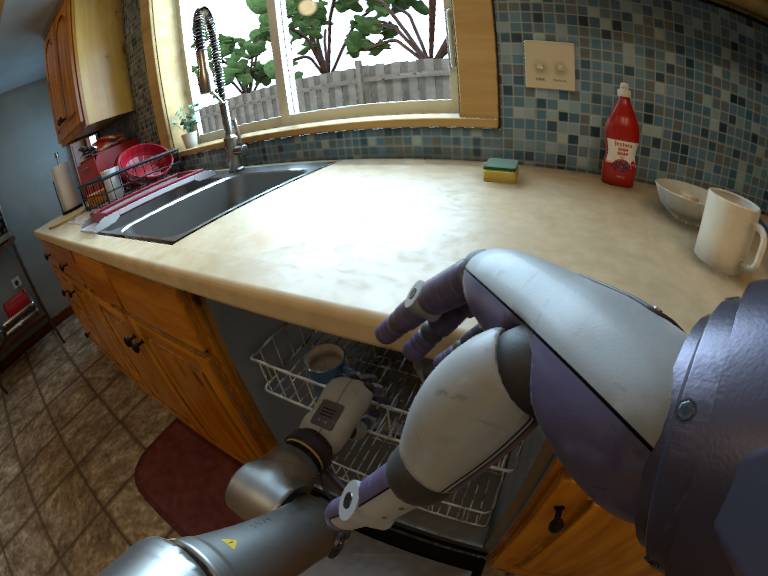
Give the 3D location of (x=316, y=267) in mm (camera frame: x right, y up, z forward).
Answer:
(-76, 23, 375)

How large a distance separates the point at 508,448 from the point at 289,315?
0.952ft

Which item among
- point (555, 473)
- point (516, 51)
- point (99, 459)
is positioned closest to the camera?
point (555, 473)

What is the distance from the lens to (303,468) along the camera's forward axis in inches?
13.12

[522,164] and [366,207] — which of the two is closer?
[366,207]

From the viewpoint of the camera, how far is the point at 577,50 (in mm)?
533

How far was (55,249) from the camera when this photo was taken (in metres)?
1.04

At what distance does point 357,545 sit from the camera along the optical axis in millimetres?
687

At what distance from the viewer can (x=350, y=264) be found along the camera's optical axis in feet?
1.22

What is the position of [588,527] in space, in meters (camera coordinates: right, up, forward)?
(0.329, -0.385, 0.378)

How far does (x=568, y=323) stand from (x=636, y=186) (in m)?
0.78

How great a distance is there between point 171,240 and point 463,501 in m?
0.94

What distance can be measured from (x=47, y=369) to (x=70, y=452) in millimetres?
1037

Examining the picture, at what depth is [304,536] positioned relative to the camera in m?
0.22

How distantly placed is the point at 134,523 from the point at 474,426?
1469mm

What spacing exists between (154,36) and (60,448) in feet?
6.68

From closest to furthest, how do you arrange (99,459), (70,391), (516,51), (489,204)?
(489,204) → (516,51) → (99,459) → (70,391)

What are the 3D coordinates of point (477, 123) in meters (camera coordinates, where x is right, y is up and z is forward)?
(0.223, 0.392, 0.722)

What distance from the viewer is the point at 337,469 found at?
0.91 metres

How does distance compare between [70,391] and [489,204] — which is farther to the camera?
[70,391]

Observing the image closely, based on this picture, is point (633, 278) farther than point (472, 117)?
No

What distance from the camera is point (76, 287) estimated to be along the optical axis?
1078 millimetres

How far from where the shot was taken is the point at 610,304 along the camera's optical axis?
0.06 metres
